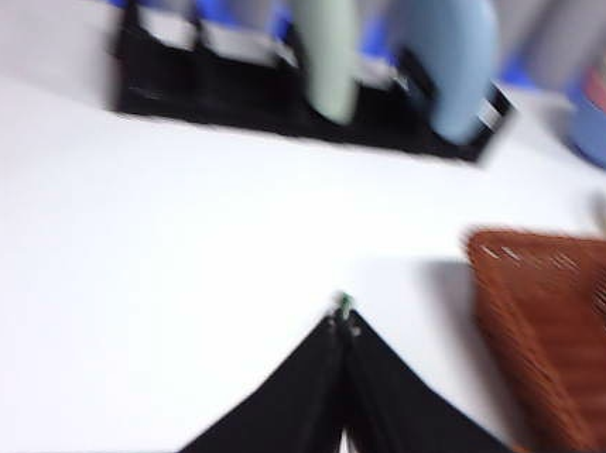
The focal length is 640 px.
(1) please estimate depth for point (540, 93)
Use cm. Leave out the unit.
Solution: 96
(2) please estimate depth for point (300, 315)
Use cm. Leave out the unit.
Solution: 46
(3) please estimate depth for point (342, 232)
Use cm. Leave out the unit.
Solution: 55
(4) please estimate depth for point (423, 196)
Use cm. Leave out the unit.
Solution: 63
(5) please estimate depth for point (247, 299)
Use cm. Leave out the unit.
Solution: 46
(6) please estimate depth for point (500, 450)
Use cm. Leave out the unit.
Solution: 8
